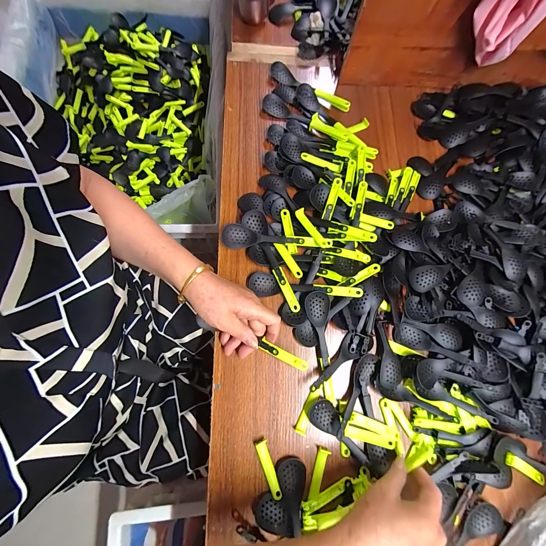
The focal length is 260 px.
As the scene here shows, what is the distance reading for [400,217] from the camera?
0.460 meters

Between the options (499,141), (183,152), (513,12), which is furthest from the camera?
(183,152)

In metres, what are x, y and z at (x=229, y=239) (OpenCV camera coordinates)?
(-0.070, -0.053, 0.410)

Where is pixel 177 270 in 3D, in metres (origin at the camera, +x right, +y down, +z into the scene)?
(-0.124, -0.003, 0.334)

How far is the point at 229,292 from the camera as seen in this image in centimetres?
34.0

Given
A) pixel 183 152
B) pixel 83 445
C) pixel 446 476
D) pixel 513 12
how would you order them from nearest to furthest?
pixel 83 445, pixel 446 476, pixel 513 12, pixel 183 152

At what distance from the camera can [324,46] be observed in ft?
1.771

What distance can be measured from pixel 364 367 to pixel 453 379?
0.447 feet

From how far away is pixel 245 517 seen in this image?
13.53 inches

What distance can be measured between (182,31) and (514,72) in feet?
3.158

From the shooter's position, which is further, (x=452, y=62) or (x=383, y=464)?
(x=452, y=62)

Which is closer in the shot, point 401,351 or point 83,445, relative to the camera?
point 83,445

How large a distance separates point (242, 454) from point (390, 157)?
1.888 ft

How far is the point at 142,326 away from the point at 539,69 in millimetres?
909

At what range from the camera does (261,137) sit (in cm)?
49.0

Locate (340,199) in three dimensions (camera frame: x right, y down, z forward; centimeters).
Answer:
(11.6, -12.6, 44.2)

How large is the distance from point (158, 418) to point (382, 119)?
68.4 centimetres

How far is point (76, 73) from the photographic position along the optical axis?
85.7 cm

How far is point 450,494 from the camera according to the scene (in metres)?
0.358

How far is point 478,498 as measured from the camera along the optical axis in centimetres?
37.1

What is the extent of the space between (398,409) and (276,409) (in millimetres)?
189

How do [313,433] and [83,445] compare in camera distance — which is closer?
[83,445]

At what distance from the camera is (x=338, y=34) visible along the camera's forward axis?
0.536 metres
